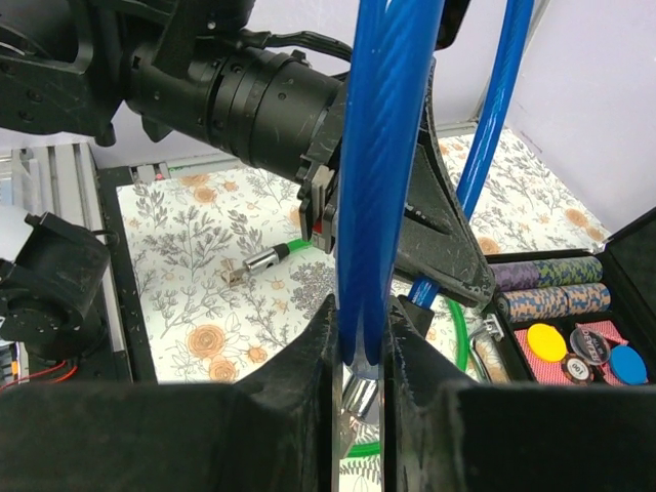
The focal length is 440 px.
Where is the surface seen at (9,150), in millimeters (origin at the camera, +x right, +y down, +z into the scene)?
(-423, -128, 623)

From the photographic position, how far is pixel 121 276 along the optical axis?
20.68 inches

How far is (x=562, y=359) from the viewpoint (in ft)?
1.65

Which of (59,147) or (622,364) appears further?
(59,147)

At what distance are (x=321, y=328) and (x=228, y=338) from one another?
1.316 ft

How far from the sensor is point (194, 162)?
68.7 cm

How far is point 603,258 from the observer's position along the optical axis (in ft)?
1.97

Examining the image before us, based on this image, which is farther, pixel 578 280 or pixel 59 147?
pixel 59 147

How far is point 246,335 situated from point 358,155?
447 mm

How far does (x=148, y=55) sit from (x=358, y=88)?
0.601 feet

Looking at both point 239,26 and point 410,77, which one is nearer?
point 410,77

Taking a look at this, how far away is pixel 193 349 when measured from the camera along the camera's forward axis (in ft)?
1.57

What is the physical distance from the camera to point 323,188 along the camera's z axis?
0.18 m

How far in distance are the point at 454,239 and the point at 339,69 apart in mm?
574

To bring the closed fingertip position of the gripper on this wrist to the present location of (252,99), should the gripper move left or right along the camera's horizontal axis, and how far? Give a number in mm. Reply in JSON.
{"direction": "left", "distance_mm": 46}

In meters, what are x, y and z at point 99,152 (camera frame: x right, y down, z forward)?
(-0.326, -0.135, 0.662)

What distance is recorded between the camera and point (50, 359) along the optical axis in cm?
43.3

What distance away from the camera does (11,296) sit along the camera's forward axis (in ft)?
1.15

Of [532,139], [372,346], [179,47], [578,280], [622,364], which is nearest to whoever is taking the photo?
[372,346]

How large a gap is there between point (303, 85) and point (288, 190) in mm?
444

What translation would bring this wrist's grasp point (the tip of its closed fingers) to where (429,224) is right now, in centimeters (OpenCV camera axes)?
(3.7, -3.0, 5.8)

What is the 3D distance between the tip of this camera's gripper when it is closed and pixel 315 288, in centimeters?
40.2

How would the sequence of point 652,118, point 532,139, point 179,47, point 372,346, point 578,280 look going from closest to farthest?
point 372,346
point 179,47
point 578,280
point 652,118
point 532,139

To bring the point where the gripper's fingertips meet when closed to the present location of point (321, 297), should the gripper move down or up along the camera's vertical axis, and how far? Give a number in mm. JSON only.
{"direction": "down", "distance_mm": 43}

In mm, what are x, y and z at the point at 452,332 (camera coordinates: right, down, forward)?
(153, 107, 533)

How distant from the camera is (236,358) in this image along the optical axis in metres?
0.48

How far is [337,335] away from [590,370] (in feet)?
1.68
